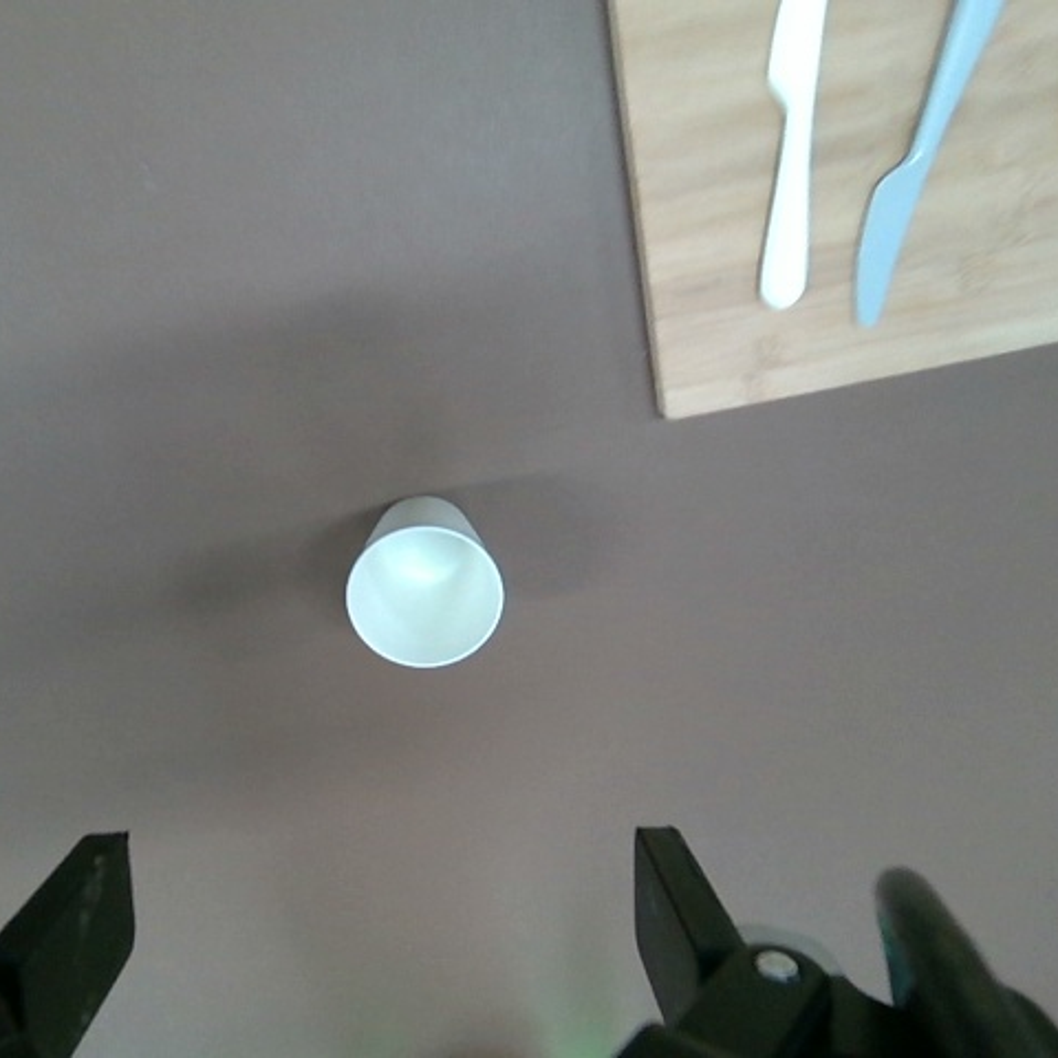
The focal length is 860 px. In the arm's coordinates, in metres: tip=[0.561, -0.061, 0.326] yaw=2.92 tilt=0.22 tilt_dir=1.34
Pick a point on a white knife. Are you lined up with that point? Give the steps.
White knife: at (794, 65)
Where the gripper would land: (414, 441)
Offset right in the picture ≈ 0.186 m
Offset up in the picture ≈ 0.186 m
Picture right, in the arm's axes = (cos(yaw), sin(yaw)) = (cos(2.92), sin(2.92)) = (-0.976, 0.220)
Picture up, in the arm's axes = (-sin(yaw), cos(yaw)) = (-0.220, -0.976)
Move = offset right * picture right + offset up * picture up = 0.186 * (-0.976, 0.220) + 0.186 * (-0.220, -0.976) = (-0.222, -0.141) m
Goal = tip + move = (0.561, -0.061) + (-0.222, -0.141) = (0.339, -0.202) m
Length of the move = sqrt((-0.222)^2 + (-0.141)^2) = 0.263 m
Lined up (within 0.02 m)? 0.263 >= 0.02, so no
